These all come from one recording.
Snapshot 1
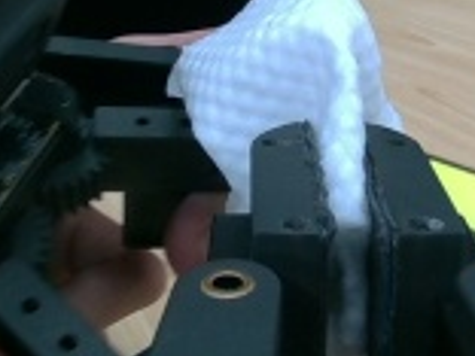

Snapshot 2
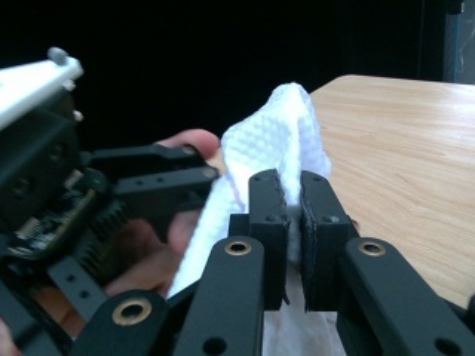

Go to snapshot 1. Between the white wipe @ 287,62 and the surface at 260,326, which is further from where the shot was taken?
The white wipe @ 287,62.
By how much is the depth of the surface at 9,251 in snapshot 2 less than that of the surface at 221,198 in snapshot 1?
35 mm.
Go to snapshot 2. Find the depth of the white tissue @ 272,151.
104 mm.
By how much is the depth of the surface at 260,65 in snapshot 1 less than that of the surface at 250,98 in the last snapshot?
1154 mm.
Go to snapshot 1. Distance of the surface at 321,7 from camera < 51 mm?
No.
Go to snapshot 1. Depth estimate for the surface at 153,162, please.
155 mm.
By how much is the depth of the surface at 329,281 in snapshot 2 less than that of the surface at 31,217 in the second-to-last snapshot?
58 mm.
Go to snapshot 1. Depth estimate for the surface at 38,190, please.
137 mm.
